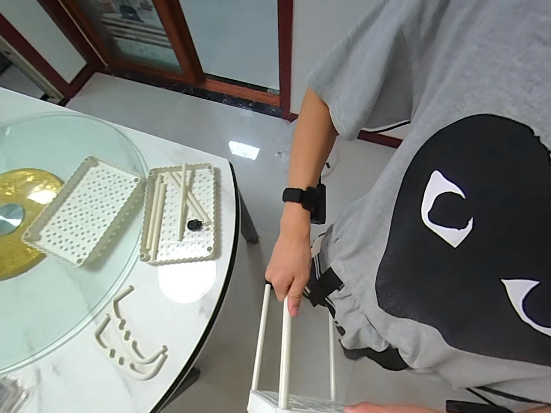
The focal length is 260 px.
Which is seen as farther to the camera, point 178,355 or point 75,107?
point 75,107

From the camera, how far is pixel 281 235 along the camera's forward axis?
0.418 meters

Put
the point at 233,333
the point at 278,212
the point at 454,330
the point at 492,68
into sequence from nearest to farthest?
the point at 492,68
the point at 454,330
the point at 233,333
the point at 278,212

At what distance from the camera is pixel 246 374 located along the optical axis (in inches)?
53.07

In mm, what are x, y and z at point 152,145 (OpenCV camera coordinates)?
(-401, -197, 829)

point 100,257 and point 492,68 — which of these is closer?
point 492,68

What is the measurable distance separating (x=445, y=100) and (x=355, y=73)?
0.428 ft

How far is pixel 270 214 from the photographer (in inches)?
62.31

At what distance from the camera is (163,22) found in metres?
1.520

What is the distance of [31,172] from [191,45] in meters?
1.353

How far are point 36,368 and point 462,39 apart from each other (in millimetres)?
979

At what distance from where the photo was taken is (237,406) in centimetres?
128.7

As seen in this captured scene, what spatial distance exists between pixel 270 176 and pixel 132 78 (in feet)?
4.786

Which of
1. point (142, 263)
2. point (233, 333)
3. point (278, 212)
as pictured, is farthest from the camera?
point (278, 212)

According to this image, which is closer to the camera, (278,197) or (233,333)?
(233,333)

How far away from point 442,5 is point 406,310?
32.2 cm

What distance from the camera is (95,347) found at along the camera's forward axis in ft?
2.064

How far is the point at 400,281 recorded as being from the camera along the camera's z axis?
0.313 meters

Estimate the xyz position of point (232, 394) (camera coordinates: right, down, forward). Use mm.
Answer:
(-219, 961, 1306)

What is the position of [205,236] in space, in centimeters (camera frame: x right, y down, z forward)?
(-19.6, 8.3, 71.8)

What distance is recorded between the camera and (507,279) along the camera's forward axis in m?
0.223

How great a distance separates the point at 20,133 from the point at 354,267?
43.94 inches

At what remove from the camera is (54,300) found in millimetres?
663
